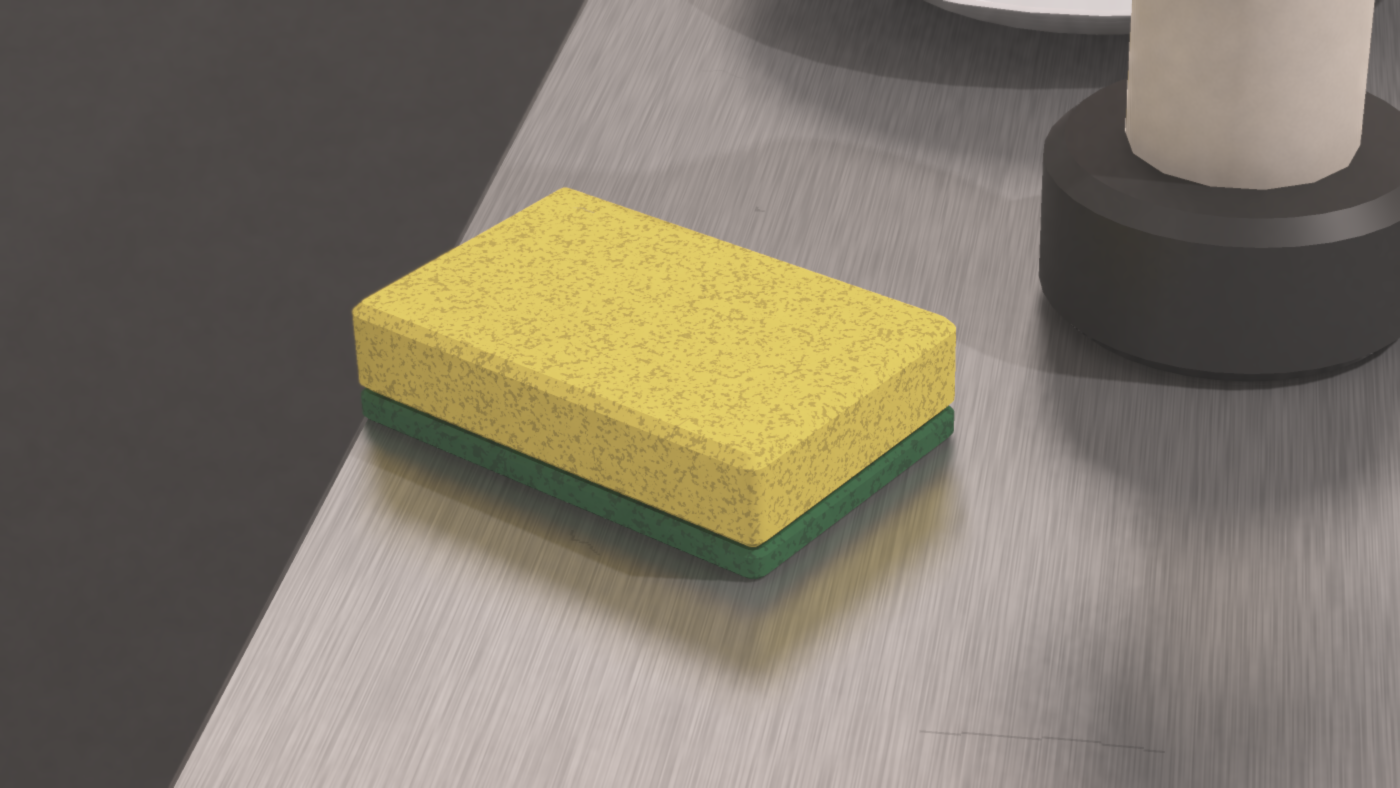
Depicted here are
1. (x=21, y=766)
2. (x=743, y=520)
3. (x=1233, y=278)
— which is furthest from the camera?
(x=21, y=766)

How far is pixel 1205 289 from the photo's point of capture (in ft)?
1.774

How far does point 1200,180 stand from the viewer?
0.548 m

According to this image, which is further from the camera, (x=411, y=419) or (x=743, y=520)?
(x=411, y=419)

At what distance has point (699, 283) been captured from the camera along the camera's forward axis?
1.775ft

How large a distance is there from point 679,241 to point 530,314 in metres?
0.039

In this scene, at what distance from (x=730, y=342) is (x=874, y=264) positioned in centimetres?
8.4

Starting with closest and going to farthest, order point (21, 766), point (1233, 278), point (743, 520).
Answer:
point (743, 520), point (1233, 278), point (21, 766)

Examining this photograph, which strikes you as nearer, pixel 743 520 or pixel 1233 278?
pixel 743 520

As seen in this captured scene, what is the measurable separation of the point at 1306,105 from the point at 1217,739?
0.454 feet

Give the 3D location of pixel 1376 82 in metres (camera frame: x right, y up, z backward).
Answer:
(0.156, 0.072, -0.667)

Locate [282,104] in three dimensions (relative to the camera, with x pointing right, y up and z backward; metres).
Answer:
(-0.356, 0.247, -2.462)

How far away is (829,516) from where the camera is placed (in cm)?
51.1

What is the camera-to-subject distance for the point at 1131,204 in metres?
0.544

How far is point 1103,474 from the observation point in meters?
0.526

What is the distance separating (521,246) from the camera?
55.6cm

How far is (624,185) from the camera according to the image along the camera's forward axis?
0.633 meters

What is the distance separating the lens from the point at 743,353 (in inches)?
20.39

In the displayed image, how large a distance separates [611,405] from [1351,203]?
0.146 meters

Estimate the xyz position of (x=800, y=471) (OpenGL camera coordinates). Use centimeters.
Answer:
(1.7, -1.3, -49.8)

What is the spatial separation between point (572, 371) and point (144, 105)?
6.626 ft
